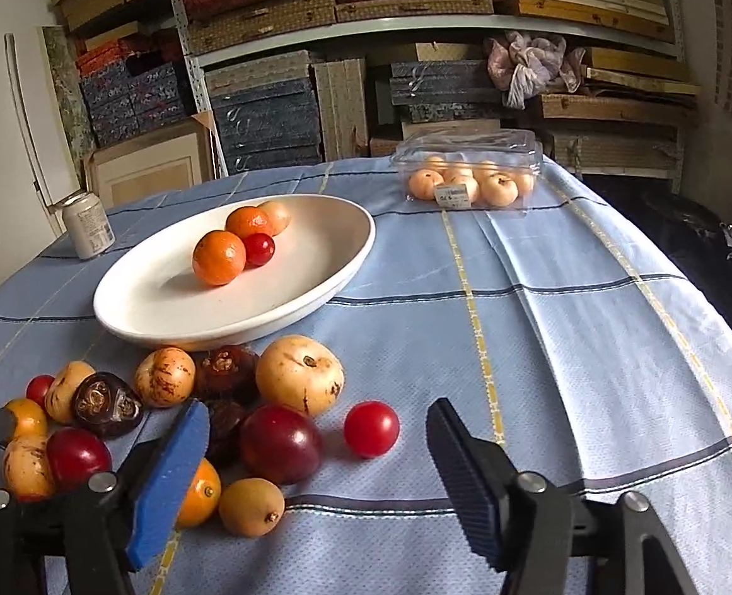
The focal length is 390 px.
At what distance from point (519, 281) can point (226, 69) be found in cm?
136.3

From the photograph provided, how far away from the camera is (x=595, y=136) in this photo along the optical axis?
1.088 metres

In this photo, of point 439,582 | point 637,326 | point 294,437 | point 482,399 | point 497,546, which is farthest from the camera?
point 637,326

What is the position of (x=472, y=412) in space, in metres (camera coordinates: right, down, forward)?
(0.059, 0.061, 0.199)

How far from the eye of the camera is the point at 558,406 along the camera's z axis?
19.2 centimetres

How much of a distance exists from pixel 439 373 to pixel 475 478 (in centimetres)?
14.6

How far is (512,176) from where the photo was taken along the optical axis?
1.363ft

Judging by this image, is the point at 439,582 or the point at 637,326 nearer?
the point at 439,582

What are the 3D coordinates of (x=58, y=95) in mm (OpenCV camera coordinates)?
(-1270, -893, 1095)

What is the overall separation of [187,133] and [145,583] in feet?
4.703

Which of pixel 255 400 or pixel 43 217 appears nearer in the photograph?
pixel 255 400

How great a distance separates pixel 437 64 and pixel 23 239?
5.468 feet

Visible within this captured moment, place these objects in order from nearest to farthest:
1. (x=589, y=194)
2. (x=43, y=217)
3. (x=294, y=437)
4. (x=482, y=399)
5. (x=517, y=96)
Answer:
(x=294, y=437), (x=482, y=399), (x=589, y=194), (x=517, y=96), (x=43, y=217)

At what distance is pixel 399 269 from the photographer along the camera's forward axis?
330 mm

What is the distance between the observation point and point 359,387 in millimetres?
224

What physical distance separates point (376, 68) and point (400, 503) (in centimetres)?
143.1

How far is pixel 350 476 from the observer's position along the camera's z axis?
0.571ft

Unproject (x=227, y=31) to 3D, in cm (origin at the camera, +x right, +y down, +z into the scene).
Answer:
(-44.9, -93.9, 105.7)

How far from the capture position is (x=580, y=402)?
191mm

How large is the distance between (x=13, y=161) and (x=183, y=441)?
64.77 inches

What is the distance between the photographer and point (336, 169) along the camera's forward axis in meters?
0.588

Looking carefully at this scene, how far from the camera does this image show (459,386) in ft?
0.709
